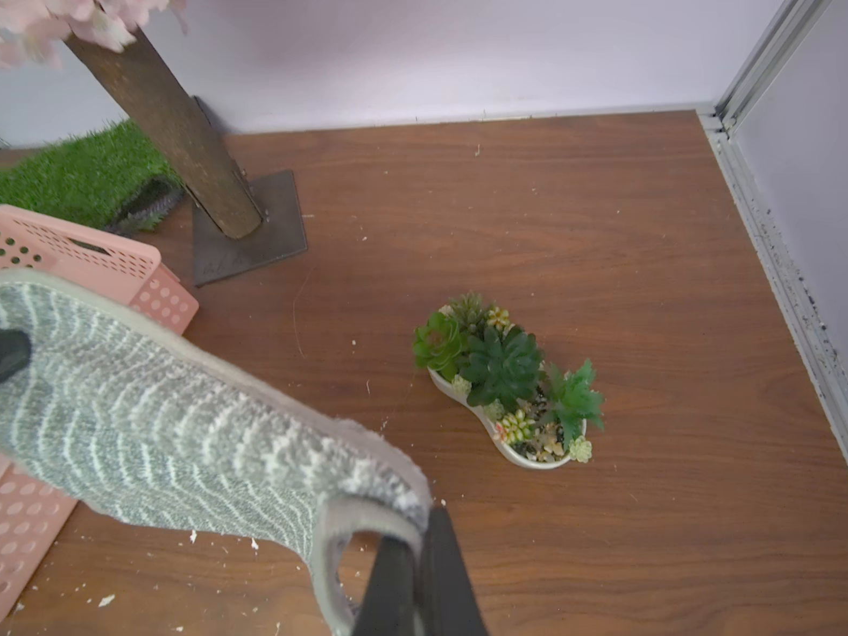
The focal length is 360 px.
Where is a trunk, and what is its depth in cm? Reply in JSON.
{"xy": [136, 77], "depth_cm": 31.2}
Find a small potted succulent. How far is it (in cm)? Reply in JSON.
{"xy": [535, 407], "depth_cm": 29.7}
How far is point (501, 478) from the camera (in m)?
0.326
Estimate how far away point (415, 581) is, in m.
0.076
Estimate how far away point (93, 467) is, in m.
0.166
